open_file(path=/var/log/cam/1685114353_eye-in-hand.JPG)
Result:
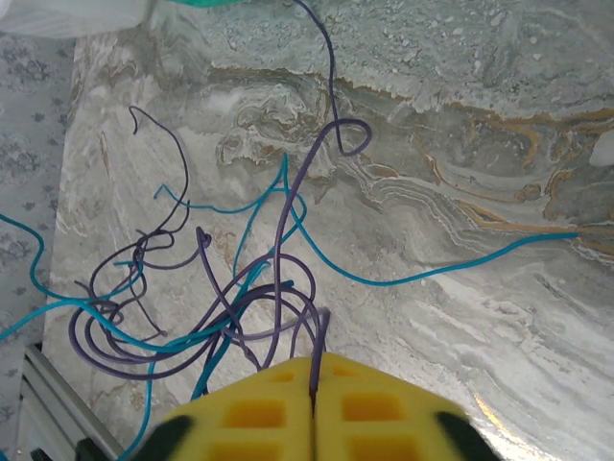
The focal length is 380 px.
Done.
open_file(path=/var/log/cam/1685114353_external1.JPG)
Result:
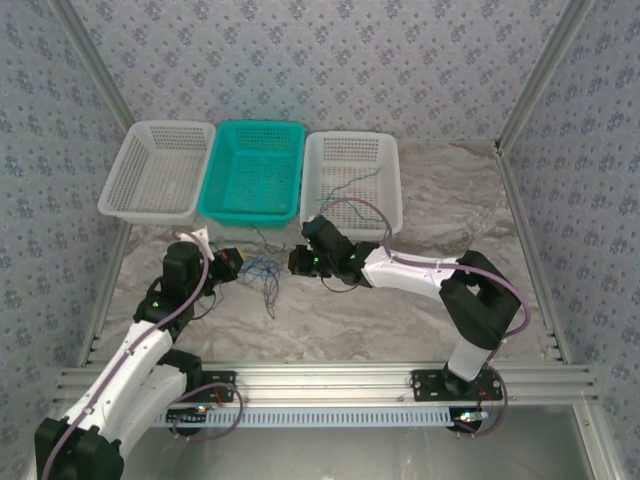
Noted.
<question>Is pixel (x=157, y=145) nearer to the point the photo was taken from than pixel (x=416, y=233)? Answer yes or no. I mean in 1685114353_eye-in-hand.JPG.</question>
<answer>No.</answer>
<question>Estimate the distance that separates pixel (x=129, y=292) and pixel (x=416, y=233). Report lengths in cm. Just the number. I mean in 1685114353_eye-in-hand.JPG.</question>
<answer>27.2</answer>
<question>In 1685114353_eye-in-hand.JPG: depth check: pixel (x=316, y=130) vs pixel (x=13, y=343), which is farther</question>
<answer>pixel (x=13, y=343)</answer>
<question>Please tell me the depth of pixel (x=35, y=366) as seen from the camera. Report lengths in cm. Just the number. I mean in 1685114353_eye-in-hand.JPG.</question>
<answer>49.0</answer>
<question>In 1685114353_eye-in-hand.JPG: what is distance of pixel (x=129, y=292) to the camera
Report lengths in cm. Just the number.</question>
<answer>33.6</answer>
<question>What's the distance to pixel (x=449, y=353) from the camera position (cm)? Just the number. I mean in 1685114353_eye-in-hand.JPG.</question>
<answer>16.2</answer>
